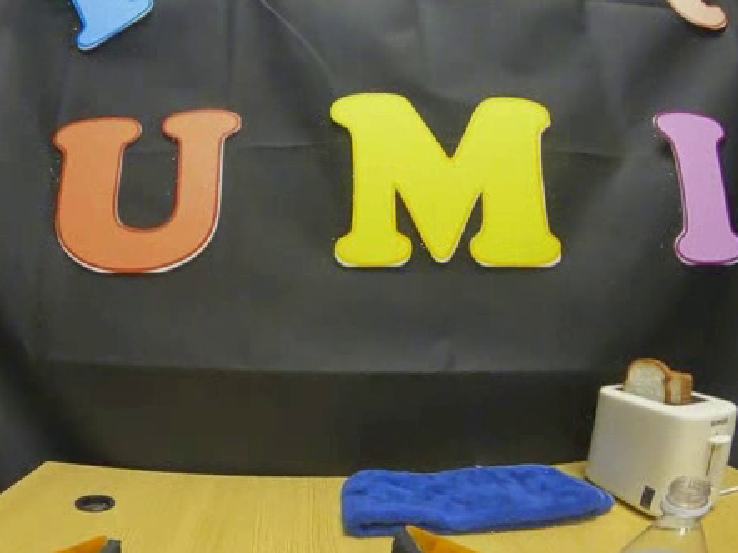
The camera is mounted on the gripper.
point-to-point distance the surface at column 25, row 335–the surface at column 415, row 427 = 600 millimeters
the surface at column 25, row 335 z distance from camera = 674 millimeters
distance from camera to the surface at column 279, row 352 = 711 millimeters
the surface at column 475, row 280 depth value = 753 millimeters
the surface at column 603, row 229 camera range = 761 millimeters
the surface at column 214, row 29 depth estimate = 795 millimeters
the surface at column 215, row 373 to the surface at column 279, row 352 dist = 95 millimeters
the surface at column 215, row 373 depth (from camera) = 699 millimeters
